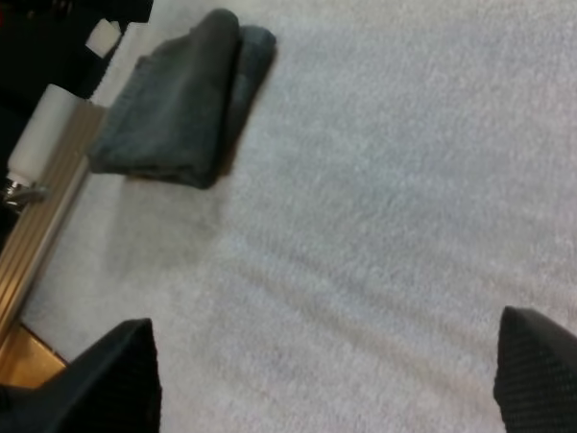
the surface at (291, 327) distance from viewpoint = 17.2 inches
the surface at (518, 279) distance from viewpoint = 13.8 inches
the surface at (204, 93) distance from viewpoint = 21.0 inches
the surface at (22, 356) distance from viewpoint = 24.6 inches
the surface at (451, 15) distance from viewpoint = 17.8 inches
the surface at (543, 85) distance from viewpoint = 15.2 inches
